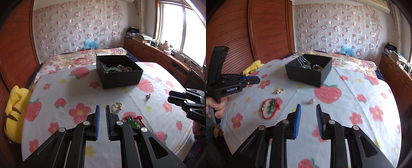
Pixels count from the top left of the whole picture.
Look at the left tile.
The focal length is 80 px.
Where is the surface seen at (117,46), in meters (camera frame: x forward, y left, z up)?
(2.067, -0.438, 1.201)

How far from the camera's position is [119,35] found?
185.0cm

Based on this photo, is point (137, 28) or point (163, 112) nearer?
point (163, 112)

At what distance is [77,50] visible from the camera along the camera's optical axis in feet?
6.115

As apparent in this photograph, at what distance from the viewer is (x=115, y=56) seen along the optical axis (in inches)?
11.86

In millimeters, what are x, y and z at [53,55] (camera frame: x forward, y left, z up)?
(1683, 1315, 862)

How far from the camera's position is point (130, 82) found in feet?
0.789

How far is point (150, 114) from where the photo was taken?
173mm

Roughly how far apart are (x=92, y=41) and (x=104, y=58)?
1883 millimetres

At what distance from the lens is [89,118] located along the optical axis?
0.304 ft

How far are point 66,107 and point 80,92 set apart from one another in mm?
62

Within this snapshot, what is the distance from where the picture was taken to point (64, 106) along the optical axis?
0.606ft

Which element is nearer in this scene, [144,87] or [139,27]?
[144,87]

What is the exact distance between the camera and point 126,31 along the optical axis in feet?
5.903

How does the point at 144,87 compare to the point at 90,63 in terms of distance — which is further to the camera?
the point at 90,63

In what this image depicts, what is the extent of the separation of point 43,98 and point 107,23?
7.125 ft

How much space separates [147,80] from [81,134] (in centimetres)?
30.7
